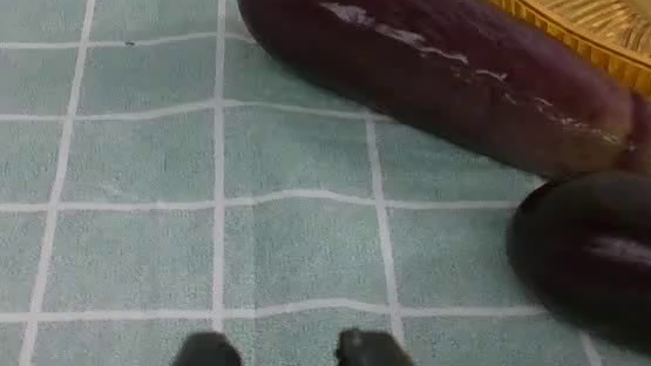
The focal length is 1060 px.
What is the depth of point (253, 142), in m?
0.324
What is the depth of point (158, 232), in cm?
29.6
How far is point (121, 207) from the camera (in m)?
0.303
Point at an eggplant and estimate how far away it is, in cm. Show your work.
Pixel: (380, 32)
Edges: (471, 150), (527, 24)
Size in pixels = √((527 - 471)² + (150 - 24)²) = 138 px
Actual size ≈ 4.0 cm
Distance = focal length × actual size / size in pixels = 1060 × 4.0 / 138 = 30.7 cm
